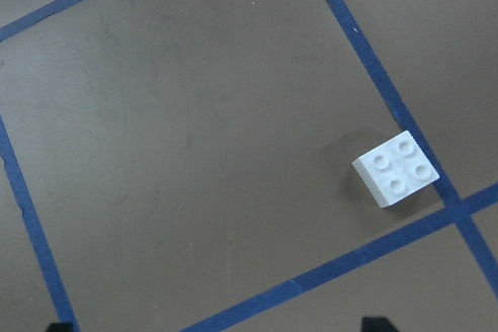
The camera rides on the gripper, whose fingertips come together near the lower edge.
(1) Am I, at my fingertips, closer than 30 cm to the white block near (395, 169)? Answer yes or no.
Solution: Yes
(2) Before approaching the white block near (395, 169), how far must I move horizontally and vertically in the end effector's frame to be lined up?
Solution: Right by 10.7 cm / up by 4.2 cm
